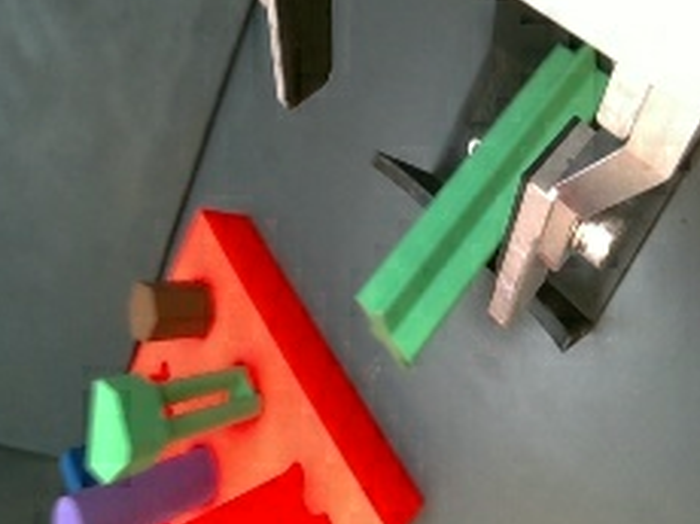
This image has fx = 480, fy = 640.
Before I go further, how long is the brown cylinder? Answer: 5.6 centimetres
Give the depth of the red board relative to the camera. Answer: 30.7 centimetres
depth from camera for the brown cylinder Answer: 32.1 centimetres
